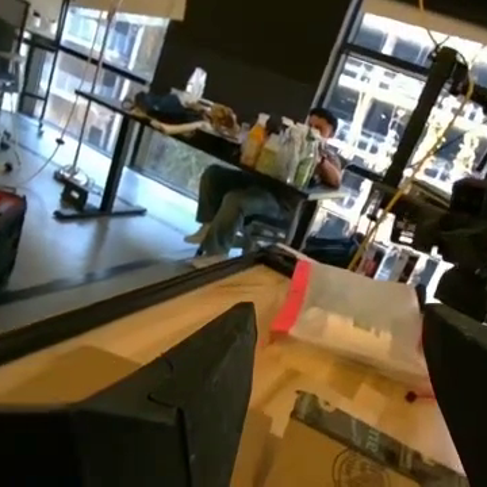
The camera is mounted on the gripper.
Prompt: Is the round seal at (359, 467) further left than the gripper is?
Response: no

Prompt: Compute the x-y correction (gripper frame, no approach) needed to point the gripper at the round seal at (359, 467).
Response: right 47 millimeters, then down 237 millimeters

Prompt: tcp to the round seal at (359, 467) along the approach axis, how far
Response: roughly 180 millimeters

